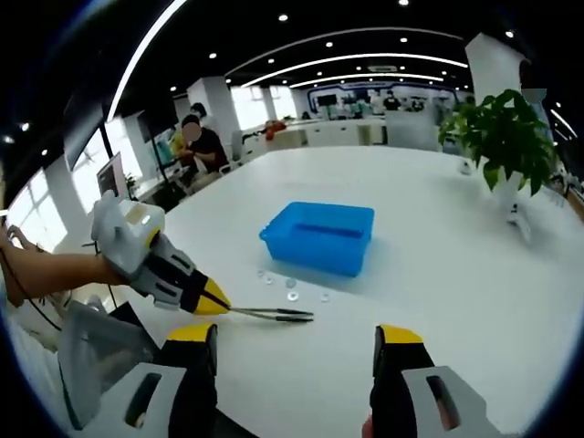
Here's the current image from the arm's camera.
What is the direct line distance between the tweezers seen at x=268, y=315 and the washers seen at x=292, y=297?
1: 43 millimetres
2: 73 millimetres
1
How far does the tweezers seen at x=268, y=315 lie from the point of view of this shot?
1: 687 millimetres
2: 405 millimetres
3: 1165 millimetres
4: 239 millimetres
4
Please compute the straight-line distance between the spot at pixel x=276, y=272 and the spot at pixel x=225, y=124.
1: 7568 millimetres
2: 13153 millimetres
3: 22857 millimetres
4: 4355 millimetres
4
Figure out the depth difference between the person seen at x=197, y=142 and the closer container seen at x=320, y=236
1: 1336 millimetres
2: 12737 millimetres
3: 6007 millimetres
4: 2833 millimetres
1
